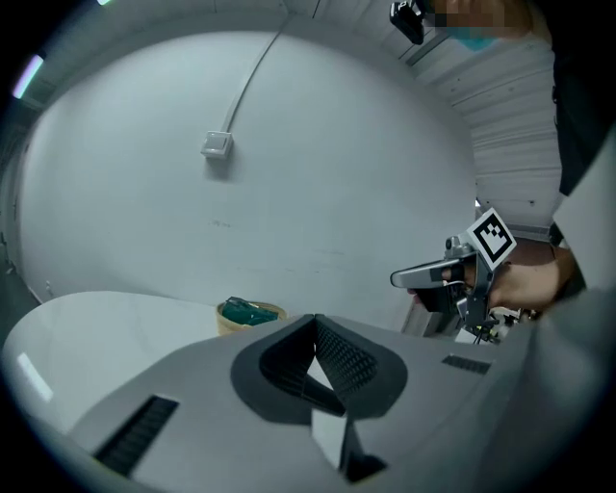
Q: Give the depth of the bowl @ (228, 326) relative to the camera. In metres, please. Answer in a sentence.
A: Seen from the camera, the bowl @ (228, 326) lies at a depth of 0.332 meters.
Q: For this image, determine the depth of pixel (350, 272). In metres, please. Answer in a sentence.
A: The camera is separated from pixel (350, 272) by 0.615 meters.
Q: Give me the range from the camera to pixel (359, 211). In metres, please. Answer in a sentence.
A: The camera sees pixel (359, 211) at a depth of 0.586 meters.
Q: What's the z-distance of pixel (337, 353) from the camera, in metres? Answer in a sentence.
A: Relative to the camera, pixel (337, 353) sits at a depth of 0.076 meters.
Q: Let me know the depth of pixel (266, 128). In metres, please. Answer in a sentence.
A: Seen from the camera, pixel (266, 128) lies at a depth of 0.446 meters.
